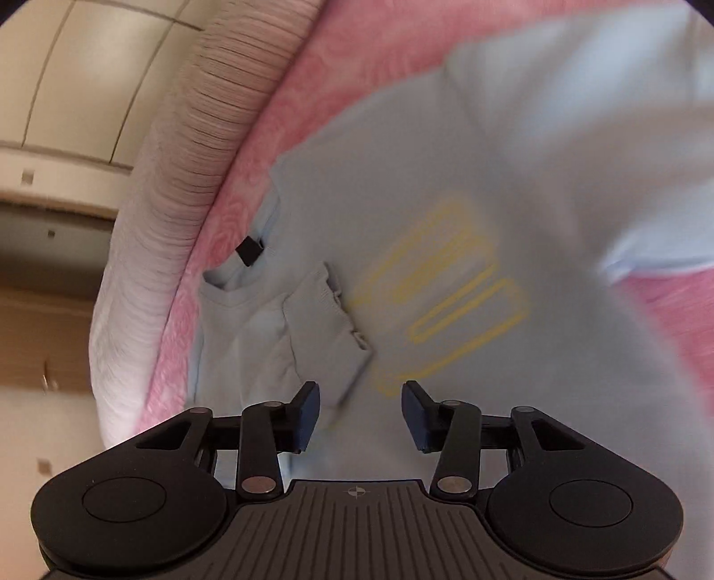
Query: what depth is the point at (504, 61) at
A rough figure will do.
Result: 14 cm
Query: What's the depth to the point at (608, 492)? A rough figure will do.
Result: 4 cm
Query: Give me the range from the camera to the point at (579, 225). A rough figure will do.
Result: 12 cm
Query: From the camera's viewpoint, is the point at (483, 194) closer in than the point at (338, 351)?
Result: Yes
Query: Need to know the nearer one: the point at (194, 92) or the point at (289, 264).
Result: The point at (289, 264)
